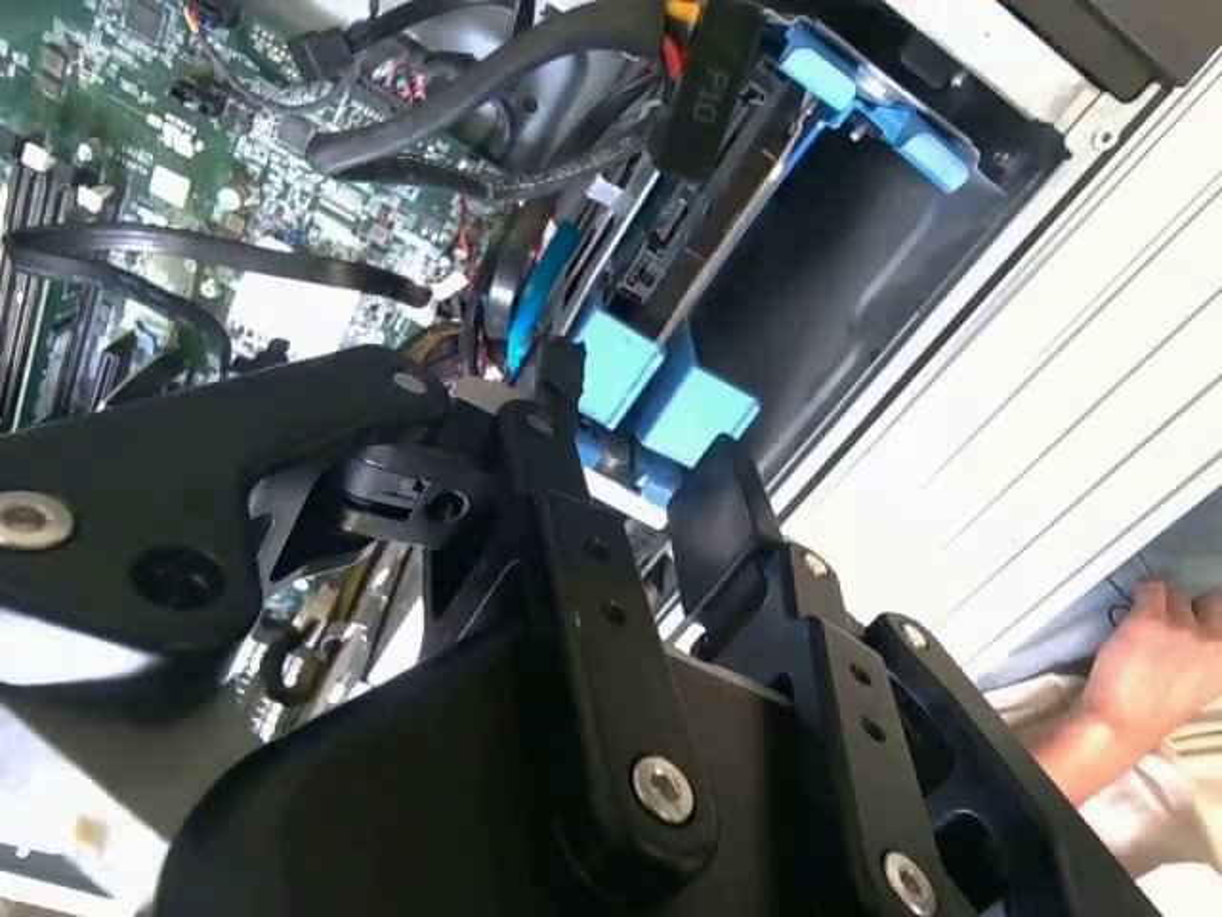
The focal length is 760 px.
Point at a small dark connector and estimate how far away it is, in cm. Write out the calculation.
Position in the image: (319, 56)
Edge pixels: (297, 65), (347, 43)
Span in the image = sqrt((347 - 297)^2 + (65 - 43)^2) = 55 px
Actual span: about 1.8 cm
Depth = focal length * actual span / span in the image = 760 * 1.8 / 55 = 24.9 cm
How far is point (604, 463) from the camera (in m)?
0.209
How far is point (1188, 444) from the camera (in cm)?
38.2
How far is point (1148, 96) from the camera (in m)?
0.146
